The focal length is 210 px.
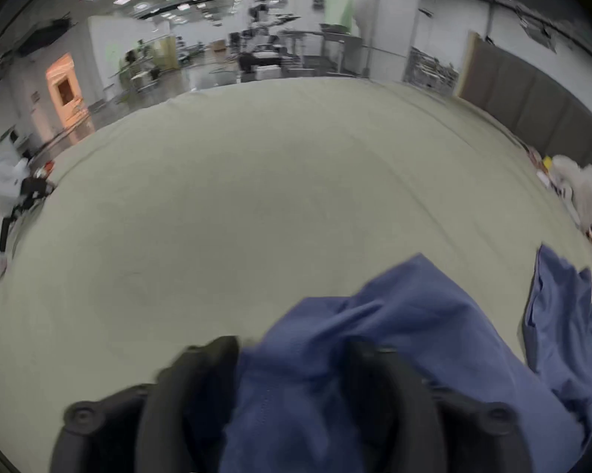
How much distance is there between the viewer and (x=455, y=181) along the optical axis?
205 mm

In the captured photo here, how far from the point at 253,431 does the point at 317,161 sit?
8.85 inches

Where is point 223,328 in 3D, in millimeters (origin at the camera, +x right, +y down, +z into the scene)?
(-42, 53, 110)

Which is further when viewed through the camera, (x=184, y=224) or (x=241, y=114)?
(x=241, y=114)

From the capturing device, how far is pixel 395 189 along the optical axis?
0.19 m

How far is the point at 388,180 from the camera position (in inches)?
7.65

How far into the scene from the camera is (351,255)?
0.14 m

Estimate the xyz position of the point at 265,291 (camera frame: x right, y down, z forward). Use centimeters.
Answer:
(-1.9, 3.3, 12.5)

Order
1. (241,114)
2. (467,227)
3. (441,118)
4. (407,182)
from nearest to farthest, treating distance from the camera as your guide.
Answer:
(467,227) → (407,182) → (241,114) → (441,118)

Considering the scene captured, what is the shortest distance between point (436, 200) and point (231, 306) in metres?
0.21

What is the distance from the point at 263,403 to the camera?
0.270 feet

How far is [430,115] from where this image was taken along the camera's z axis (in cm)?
35.4

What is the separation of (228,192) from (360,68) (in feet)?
11.53

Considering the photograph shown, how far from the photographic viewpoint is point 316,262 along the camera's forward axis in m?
0.14

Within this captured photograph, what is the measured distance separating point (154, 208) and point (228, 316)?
133mm

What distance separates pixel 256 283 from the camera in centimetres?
12.8

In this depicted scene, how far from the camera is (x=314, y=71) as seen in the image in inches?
104.02

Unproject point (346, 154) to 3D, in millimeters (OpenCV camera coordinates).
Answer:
(56, -91, 220)

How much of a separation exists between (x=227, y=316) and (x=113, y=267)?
4.57 inches

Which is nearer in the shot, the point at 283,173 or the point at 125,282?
the point at 125,282

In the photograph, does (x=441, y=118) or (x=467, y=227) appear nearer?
(x=467, y=227)

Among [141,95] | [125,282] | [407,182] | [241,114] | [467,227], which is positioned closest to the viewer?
[125,282]

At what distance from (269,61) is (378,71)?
1.59 metres
